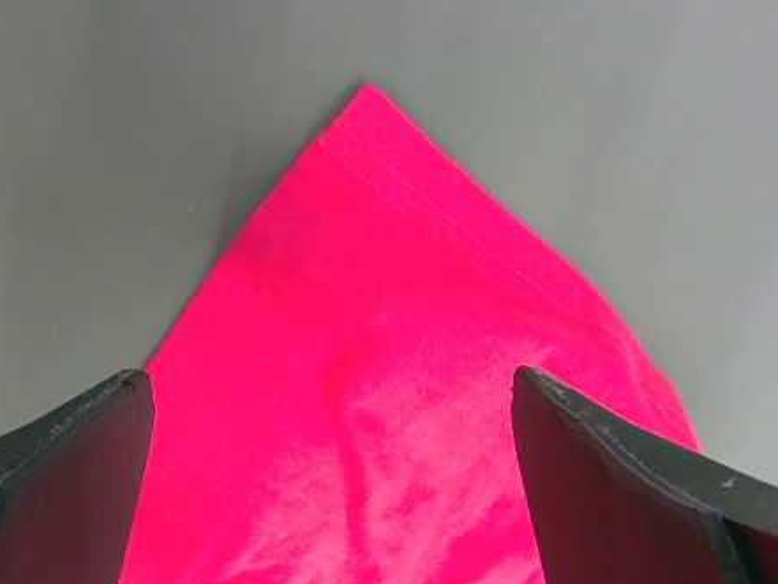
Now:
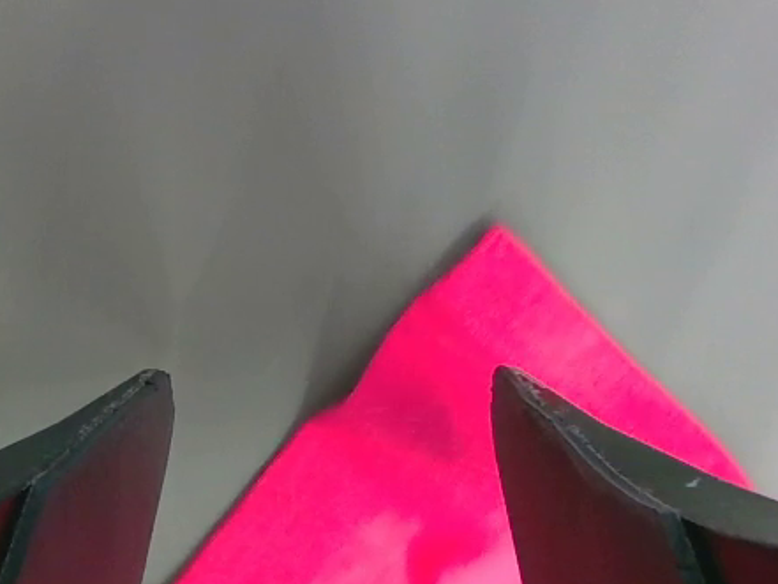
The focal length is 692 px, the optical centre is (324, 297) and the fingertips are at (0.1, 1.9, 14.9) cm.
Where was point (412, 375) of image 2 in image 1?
[310, 210]
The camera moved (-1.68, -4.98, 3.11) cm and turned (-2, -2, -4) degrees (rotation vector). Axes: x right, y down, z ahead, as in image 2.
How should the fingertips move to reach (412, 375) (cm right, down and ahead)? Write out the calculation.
Match in image 1: (310, 210)
Lens distortion: small
With the camera's turn undone = (310, 210) rotated by (2, 2, 4) degrees = (341, 185)
Parallax in y = 185 - 375 = -190 px
Pixels from centre = 185 - 297 = -112 px
Depth = (focal length * move down - pixels from centre * move ahead) / parallax = (692 * (-4.98) - (-112) * 3.11) / (-190) = (-3446.16 - (-348.32)) / (-190) = -3097.84 / (-190) = 16.3 cm
Right of the camera = (x - centre x) * depth / focal length = (412 - 324) * 16.3 / 692 = 2.1 cm
Down from the camera = (y - centre y) * depth / focal length = (375 - 297) * 16.3 / 692 = 1.8 cm
Offset = (right, down, depth) - fingertips = (2.1, 1.8, 16.3) - (0.1, 1.9, 14.9) = (2.0, -0.1, 1.4) cm
Between the fingers? maybe
